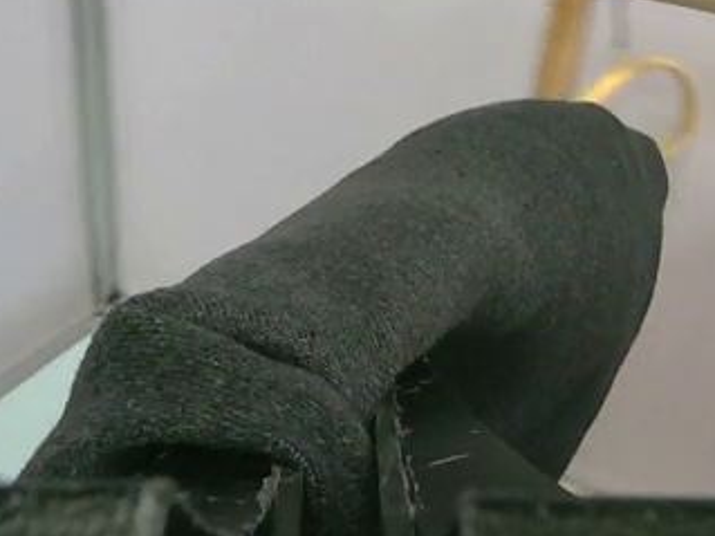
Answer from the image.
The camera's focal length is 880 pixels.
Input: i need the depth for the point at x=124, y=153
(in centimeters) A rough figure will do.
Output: 106 cm
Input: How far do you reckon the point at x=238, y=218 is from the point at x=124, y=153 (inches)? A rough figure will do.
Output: 7 in
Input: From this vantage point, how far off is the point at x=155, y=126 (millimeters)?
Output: 1012 mm
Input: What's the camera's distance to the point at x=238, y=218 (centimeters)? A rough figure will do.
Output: 102 cm
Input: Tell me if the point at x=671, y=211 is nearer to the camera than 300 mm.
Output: no
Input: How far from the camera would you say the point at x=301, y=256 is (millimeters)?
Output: 101 mm
